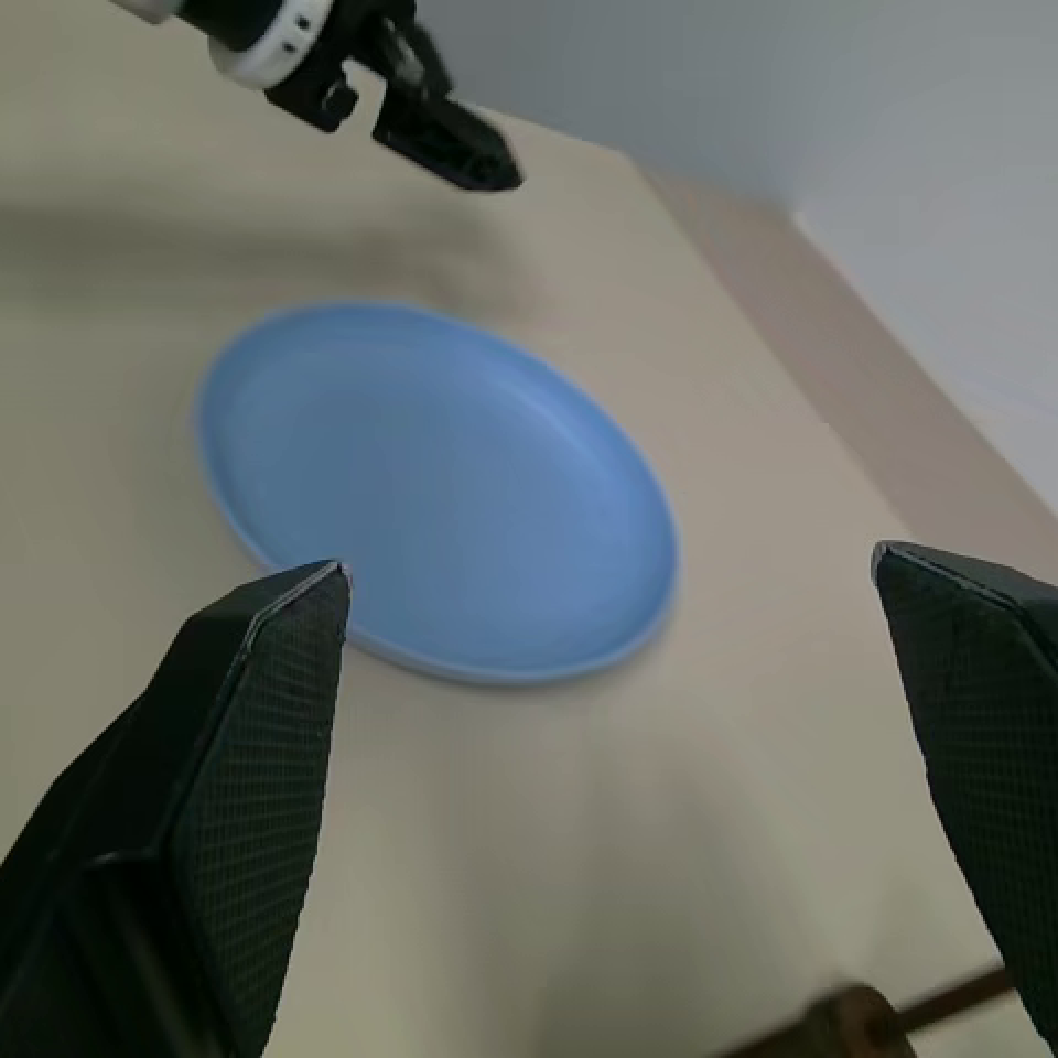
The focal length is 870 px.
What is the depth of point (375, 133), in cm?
37.7
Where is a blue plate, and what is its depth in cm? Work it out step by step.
Pixel: (386, 439)
Edge pixels: (252, 331), (626, 653)
Size in the image = √((626 - 252)² + (653 - 331)²) = 494 px
Actual size ≈ 18.8 cm
Distance from the camera = focal length · actual size / size in the image = 870 · 18.8 / 494 = 33.1 cm
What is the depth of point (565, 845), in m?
0.271
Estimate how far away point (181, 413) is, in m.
0.319
